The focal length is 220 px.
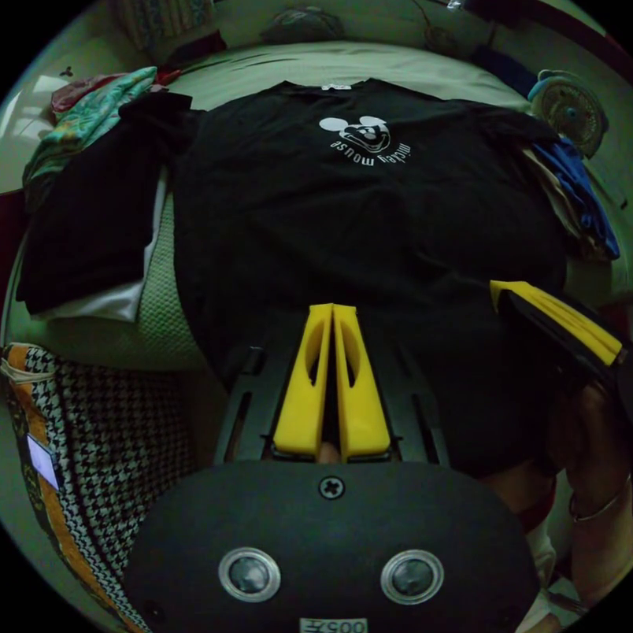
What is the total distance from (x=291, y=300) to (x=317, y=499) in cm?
19.2

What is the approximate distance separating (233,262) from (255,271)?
0.030m

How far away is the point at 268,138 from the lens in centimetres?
27.8

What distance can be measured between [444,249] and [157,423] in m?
0.759

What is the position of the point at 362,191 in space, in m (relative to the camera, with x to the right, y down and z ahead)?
(0.055, -0.156, 0.247)

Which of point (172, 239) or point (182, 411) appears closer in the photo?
point (172, 239)

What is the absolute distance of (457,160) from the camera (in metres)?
0.259

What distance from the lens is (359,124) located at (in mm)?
284

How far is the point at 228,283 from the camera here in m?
0.232

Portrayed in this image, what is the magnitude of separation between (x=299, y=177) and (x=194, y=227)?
14.8 centimetres

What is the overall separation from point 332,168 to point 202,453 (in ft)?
2.846

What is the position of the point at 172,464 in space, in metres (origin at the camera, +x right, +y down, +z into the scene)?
(-0.452, 0.444, 0.502)

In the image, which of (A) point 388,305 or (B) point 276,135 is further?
(B) point 276,135

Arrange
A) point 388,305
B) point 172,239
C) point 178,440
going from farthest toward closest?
point 178,440, point 172,239, point 388,305

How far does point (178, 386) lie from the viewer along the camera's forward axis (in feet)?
2.083

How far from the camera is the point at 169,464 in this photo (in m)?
0.490

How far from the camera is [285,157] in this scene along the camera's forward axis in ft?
0.869

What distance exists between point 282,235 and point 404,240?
138 millimetres

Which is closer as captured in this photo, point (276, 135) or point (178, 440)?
point (276, 135)

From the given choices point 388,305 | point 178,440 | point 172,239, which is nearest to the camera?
point 388,305

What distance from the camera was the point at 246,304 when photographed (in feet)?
0.744

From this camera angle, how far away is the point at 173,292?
245 mm

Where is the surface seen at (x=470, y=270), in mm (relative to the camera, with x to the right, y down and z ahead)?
(180, -56, 217)
